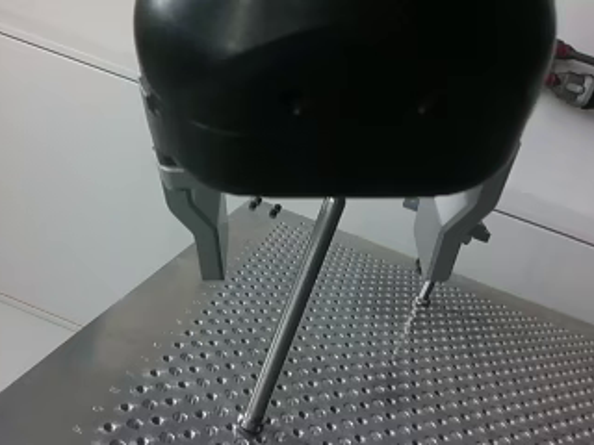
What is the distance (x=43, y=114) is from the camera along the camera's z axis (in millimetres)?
1345

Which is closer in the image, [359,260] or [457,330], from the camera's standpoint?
[457,330]

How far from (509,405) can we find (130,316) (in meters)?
0.324

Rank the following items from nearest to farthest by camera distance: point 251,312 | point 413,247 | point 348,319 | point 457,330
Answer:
point 251,312, point 348,319, point 457,330, point 413,247

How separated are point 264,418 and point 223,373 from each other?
0.156ft

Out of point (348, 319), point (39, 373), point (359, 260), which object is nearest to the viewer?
point (39, 373)

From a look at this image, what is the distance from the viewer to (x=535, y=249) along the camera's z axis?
3.900 ft

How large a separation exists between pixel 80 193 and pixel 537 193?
1120 millimetres

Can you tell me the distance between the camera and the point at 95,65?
129.6 centimetres

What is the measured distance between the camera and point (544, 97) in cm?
134.7

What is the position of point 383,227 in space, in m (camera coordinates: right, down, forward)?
(0.190, 0.010, 1.246)

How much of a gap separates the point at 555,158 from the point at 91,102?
1.105 metres

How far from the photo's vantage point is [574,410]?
51.2cm

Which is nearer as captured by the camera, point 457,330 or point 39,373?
point 39,373

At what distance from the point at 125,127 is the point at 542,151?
992mm

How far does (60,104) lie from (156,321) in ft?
3.530

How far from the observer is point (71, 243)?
1.419 m

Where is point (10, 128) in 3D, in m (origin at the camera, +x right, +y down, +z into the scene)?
(-0.700, -0.229, 1.373)

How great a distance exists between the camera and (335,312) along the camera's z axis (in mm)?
541

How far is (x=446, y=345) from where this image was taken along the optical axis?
1.811 ft

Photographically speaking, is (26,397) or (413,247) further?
(413,247)

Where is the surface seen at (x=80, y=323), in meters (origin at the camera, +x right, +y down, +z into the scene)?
(-0.572, 0.268, 1.475)

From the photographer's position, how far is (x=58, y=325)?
1.484m
